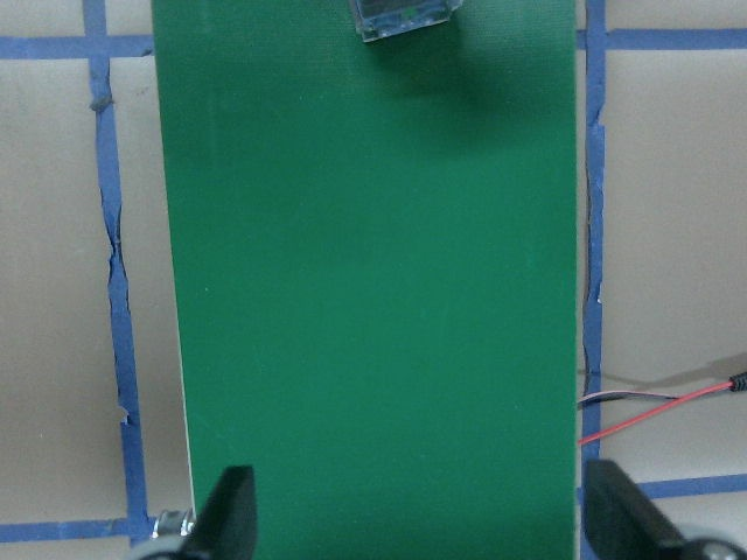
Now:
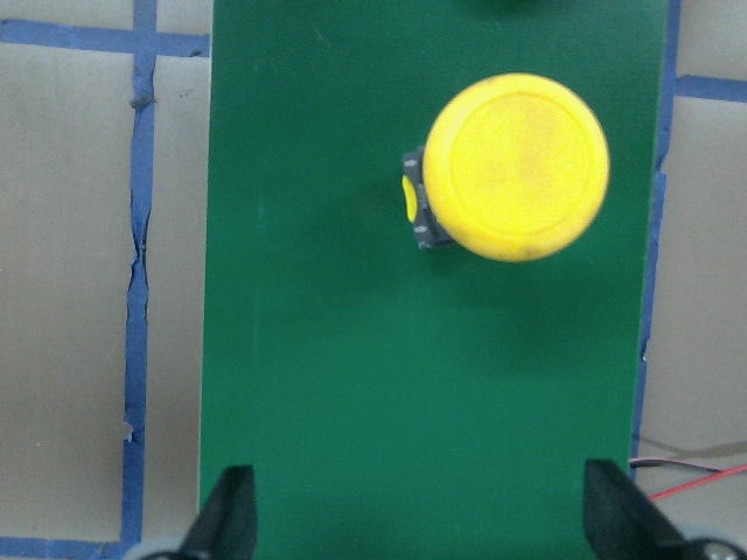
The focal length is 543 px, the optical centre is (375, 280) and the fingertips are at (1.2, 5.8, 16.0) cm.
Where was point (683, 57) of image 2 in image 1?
[610, 12]
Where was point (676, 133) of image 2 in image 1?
[610, 85]
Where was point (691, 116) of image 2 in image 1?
[624, 67]
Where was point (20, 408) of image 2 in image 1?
[19, 401]
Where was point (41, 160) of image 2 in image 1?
[12, 168]
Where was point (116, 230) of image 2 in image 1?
[90, 228]
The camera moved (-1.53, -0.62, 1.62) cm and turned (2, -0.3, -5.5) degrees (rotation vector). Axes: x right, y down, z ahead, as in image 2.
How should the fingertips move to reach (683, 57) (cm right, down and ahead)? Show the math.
Same point in image 1: (610, 12)
Lens distortion: small
Corrected for the turn = (610, 12) rotated by (-2, 0.3, 5.5) degrees = (633, 58)
Shift in x = 633 - 683 = -50 px
Pixels from centre = 633 - 375 = 258 px
Depth = (focal length * move right - pixels from centre * move ahead) / shift = (543 * (-1.53) - 258 * 1.62) / (-50) = (-830.79 - 417.96) / (-50) = -1248.75 / (-50) = 25.0 cm
Right of the camera = (x - centre x) * depth / focal length = (683 - 375) * 25.0 / 543 = 14.2 cm
Down from the camera = (y - centre y) * depth / focal length = (57 - 280) * 25.0 / 543 = -10.3 cm
From the fingertips = (right, down, depth) - fingertips = (14.2, -10.3, 25.0) - (1.2, 5.8, 16.0) = (13.0, -16.1, 9.0) cm
Would closing now pinch that exact spot? no
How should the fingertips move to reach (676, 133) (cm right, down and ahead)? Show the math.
Same point in image 1: (610, 85)
Lens distortion: small
Corrected for the turn = (610, 85) rotated by (-2, 0.3, 5.5) degrees = (627, 129)
Shift in x = 627 - 676 = -49 px
Pixels from centre = 627 - 375 = 252 px
Depth = (focal length * move right - pixels from centre * move ahead) / shift = (543 * (-1.53) - 252 * 1.62) / (-49) = (-830.79 - 408.24) / (-49) = -1239.03 / (-49) = 25.3 cm
Right of the camera = (x - centre x) * depth / focal length = (676 - 375) * 25.3 / 543 = 14.0 cm
Down from the camera = (y - centre y) * depth / focal length = (133 - 280) * 25.3 / 543 = -6.8 cm
From the fingertips = (right, down, depth) - fingertips = (14.0, -6.8, 25.3) - (1.2, 5.8, 16.0) = (12.8, -12.6, 9.3) cm
Would closing now pinch that exact spot? no
